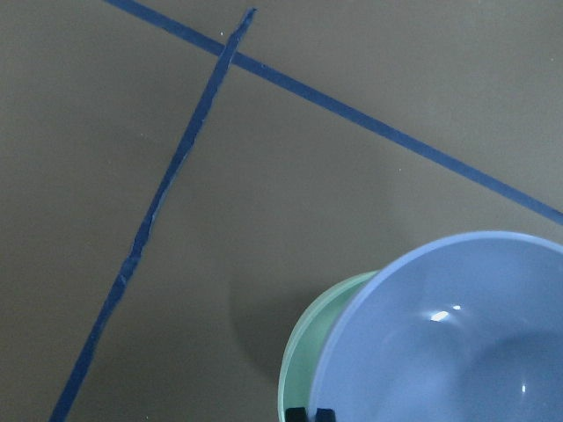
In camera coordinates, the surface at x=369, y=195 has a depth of 31.4cm.
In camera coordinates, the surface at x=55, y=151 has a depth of 28.3cm.
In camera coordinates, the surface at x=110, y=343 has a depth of 28.8cm.
